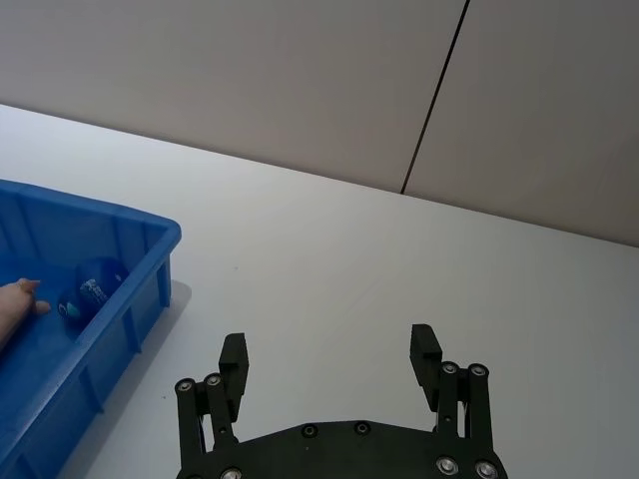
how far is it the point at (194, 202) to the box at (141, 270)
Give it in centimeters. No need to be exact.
20
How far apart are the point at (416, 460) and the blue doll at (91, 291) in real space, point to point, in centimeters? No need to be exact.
25
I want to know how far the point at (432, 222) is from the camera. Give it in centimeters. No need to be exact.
50
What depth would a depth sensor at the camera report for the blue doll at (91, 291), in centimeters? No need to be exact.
27
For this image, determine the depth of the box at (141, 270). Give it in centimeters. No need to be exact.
25
